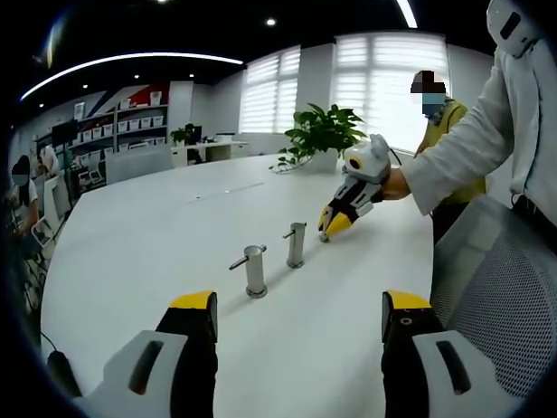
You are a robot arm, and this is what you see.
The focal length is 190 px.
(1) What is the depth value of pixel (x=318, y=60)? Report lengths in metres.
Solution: About 2.313 m from the camera.
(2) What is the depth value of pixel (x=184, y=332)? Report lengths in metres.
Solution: About 0.065 m from the camera.
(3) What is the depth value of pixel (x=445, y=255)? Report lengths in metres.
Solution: About 0.262 m from the camera.
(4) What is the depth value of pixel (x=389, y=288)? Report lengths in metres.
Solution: About 0.216 m from the camera.
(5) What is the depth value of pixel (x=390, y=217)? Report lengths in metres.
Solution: About 0.441 m from the camera.
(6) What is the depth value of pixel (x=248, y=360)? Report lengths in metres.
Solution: About 0.134 m from the camera.
